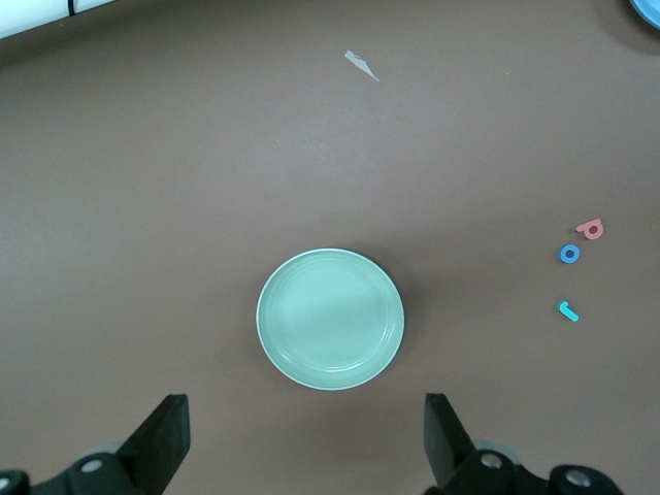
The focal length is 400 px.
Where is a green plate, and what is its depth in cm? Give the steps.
Location: (328, 308)
Edges: (257, 319), (403, 319)
Apparent size = 403 - 257 = 146 px
Actual size ≈ 19.7 cm
Depth = focal length * actual size / apparent size = 400 * 19.7 / 146 = 54.0 cm
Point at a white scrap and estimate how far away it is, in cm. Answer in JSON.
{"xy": [356, 59], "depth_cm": 50.5}
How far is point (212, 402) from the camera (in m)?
0.588
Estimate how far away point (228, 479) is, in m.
0.606
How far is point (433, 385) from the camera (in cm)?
56.6
